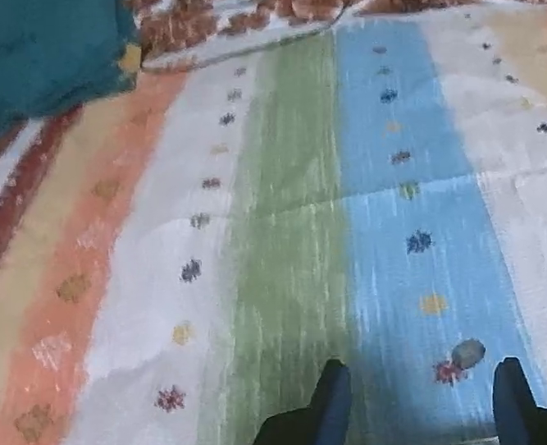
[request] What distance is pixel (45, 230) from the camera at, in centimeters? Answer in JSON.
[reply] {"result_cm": 53.2}
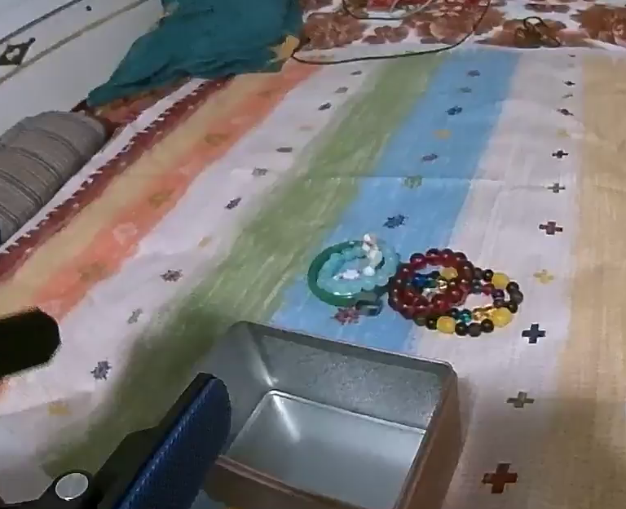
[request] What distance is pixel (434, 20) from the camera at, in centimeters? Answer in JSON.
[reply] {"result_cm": 88.4}
